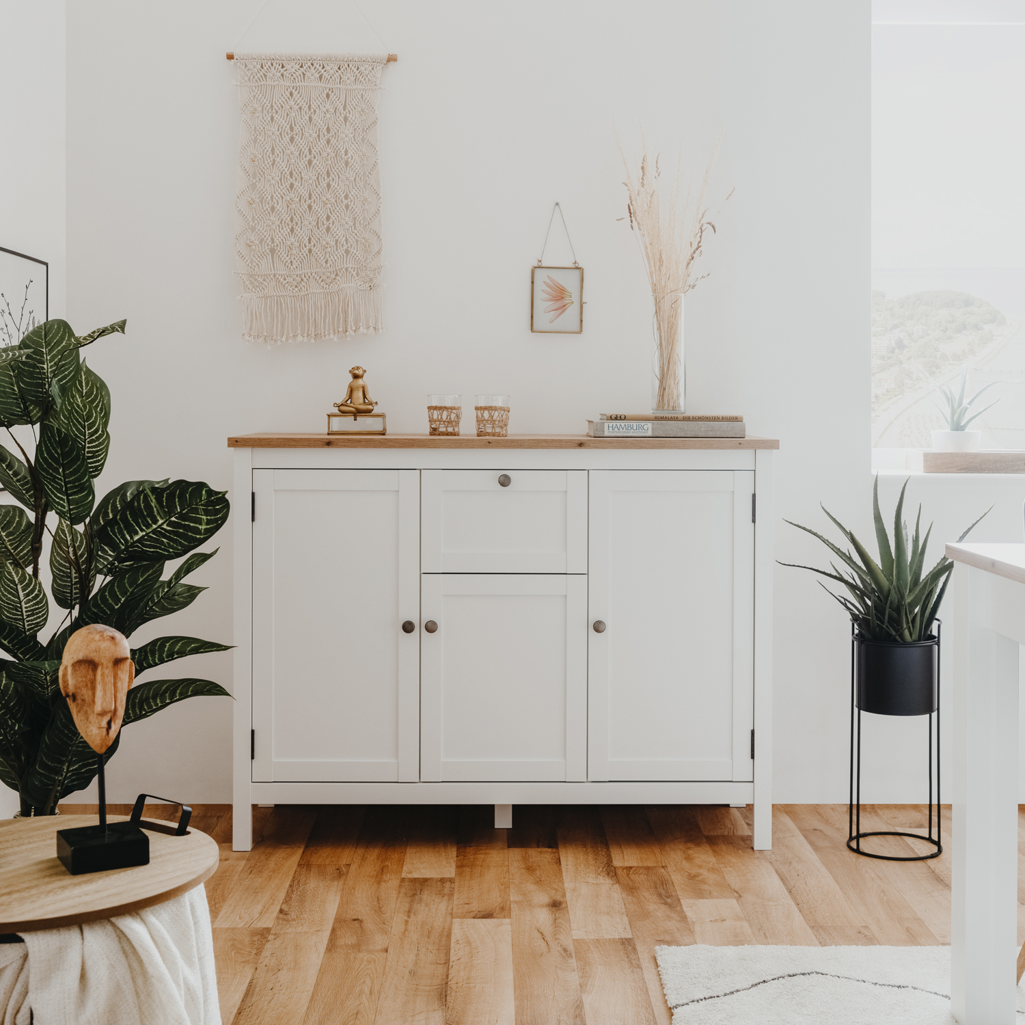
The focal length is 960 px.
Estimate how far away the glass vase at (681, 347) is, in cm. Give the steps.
Endpoints: (682, 296), (684, 413)
Actual size ≈ 31.8 cm
Size in the image = √((684 − 682)² + (413 − 296)²) = 117 px
Distance from the camera = focal length × actual size / size in the image = 960 × 31.8 / 117 = 260.9 cm
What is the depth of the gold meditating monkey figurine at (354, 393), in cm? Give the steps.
Endpoints: (354, 366), (354, 414)
Actual size ≈ 13.2 cm
Size in the image = 414 − 366 = 48 px
Distance from the camera = focal length × actual size / size in the image = 960 × 13.2 / 48 = 264.0 cm
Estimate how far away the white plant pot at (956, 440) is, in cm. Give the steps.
Endpoints: (931, 440), (980, 440)
Actual size ≈ 14.6 cm
Size in the image = 980 − 931 = 49 px
Distance from the camera = focal length × actual size / size in the image = 960 × 14.6 / 49 = 286.0 cm
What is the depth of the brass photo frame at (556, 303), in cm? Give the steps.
Endpoints: (556, 267), (556, 332)
Actual size ≈ 19.1 cm
Size in the image = 332 − 267 = 65 px
Distance from the camera = focal length × actual size / size in the image = 960 × 19.1 / 65 = 282.1 cm
